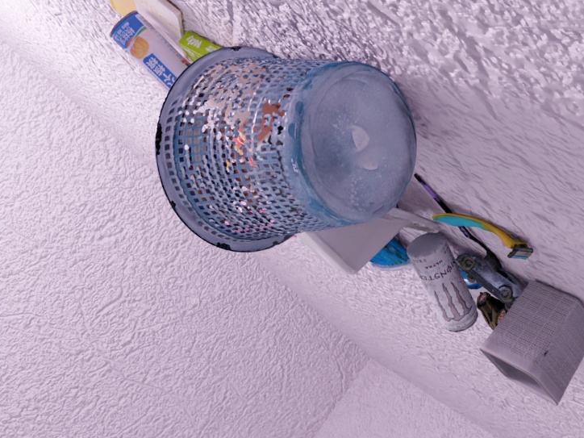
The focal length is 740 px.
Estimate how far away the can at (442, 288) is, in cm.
105.8
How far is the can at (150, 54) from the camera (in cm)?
104.6
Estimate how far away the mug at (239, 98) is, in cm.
93.8
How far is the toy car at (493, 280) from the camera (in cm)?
99.7
